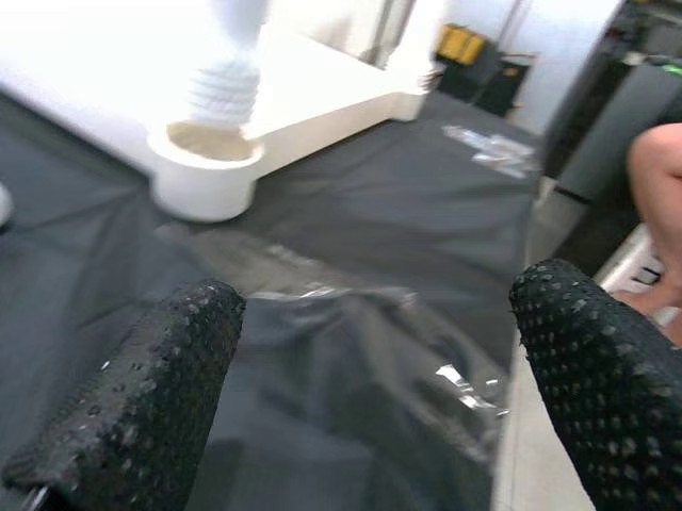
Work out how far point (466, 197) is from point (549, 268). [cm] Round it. The distance is about 33cm.
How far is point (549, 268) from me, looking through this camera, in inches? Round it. Somewhere near 4in.
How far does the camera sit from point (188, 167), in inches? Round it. 9in from the camera.
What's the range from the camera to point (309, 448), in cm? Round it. Close to 16cm.
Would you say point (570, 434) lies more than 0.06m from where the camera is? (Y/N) Y.
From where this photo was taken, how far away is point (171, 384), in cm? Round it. Approximately 6cm.
